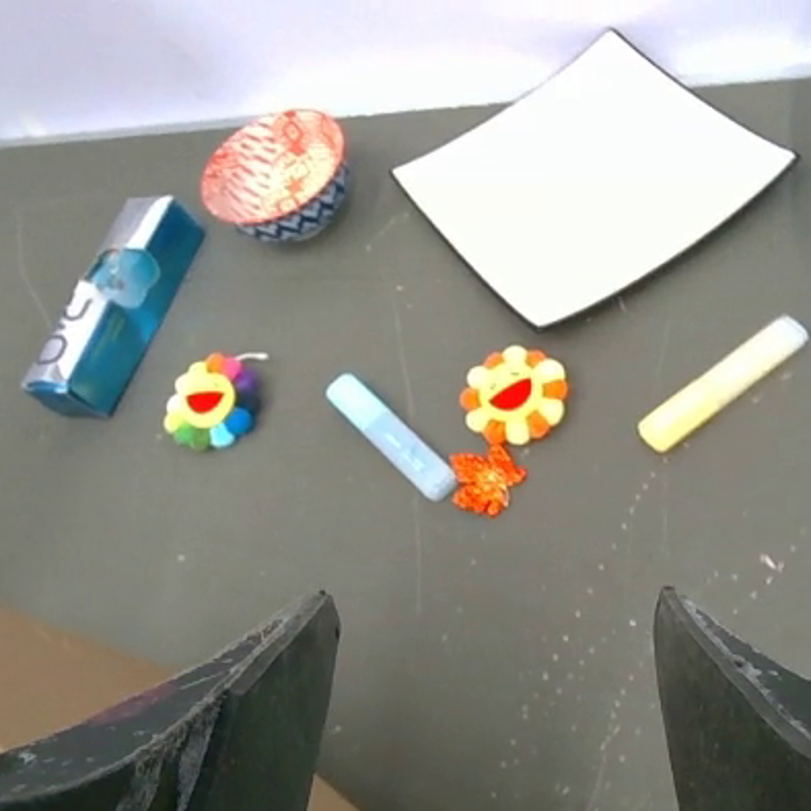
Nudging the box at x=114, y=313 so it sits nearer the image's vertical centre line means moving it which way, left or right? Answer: right
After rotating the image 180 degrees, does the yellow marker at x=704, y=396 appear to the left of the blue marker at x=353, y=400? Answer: yes
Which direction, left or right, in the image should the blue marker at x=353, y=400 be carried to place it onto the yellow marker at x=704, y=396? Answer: right
